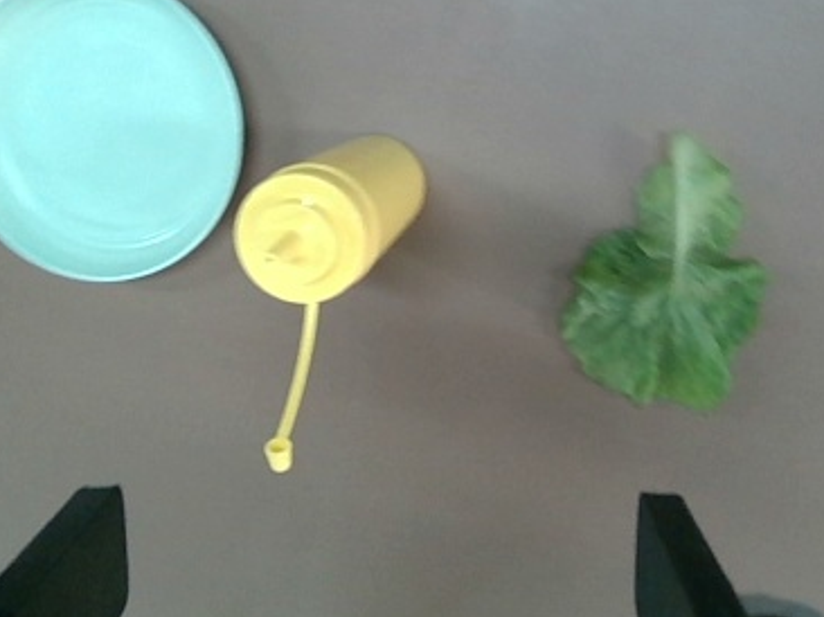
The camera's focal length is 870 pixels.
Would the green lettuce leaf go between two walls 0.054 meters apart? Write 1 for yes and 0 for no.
0
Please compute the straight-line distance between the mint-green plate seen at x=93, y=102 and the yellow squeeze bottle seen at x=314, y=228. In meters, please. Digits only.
0.258
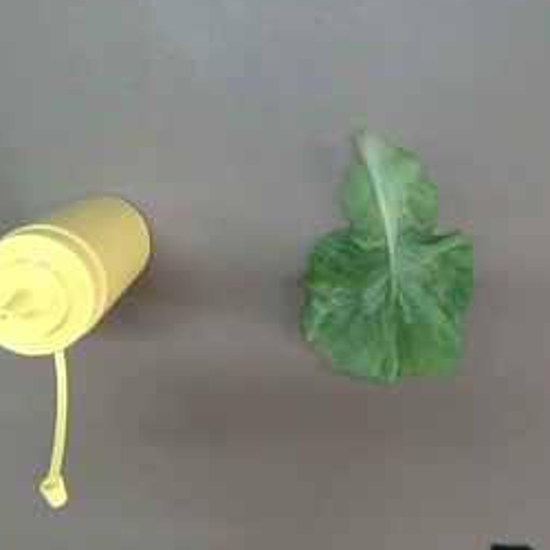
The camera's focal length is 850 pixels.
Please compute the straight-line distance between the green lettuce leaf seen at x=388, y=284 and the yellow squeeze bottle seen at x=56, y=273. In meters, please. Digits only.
0.234
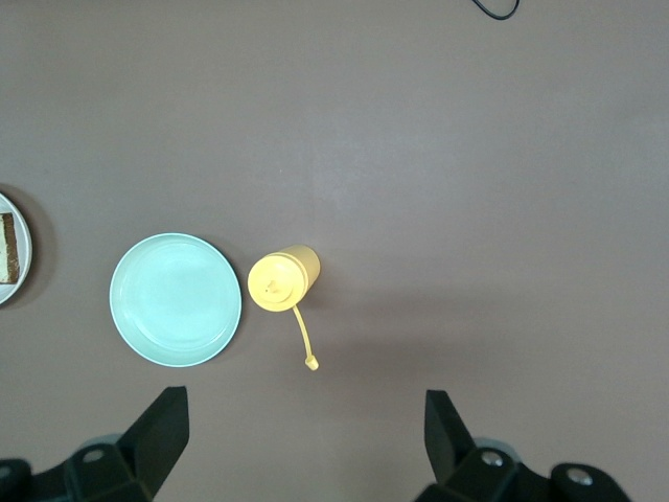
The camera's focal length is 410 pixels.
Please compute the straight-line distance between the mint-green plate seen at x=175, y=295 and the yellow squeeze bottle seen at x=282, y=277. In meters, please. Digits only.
0.257
